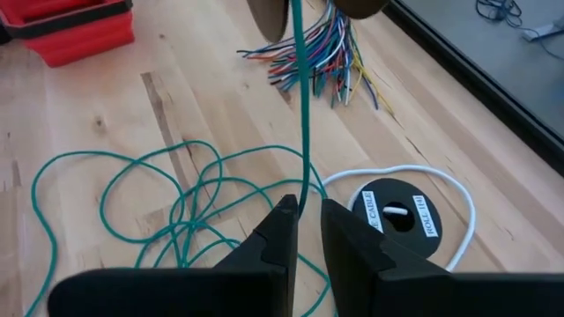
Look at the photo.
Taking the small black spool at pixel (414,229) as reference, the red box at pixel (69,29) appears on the left side in the photo.
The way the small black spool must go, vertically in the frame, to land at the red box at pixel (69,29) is up.
